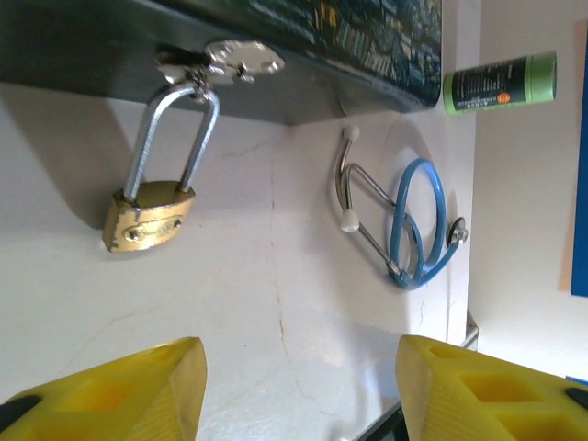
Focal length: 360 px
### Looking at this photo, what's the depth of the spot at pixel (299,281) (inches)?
About 9.2 inches from the camera.

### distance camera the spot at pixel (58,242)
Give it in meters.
About 0.127 meters.

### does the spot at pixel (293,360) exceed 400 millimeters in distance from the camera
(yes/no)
No.

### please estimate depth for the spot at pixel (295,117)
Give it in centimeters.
I'd estimate 18.9 centimeters.

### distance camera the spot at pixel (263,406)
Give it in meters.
Looks like 0.212 meters.

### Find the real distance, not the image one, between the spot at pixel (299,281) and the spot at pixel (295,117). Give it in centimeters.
I'd say 10.3 centimeters.

